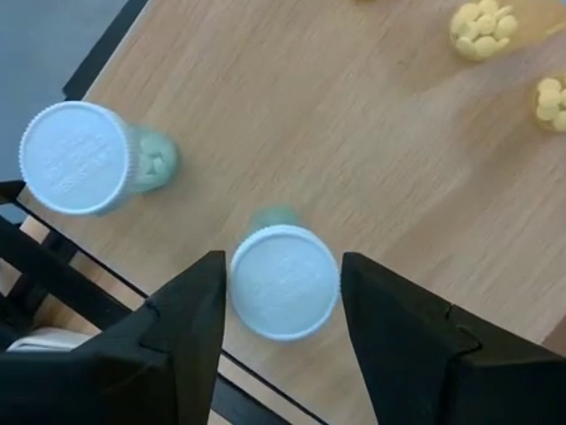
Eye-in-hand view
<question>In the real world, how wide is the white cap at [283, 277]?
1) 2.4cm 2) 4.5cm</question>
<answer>1</answer>
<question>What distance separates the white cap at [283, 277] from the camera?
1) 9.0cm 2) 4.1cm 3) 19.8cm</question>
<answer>1</answer>
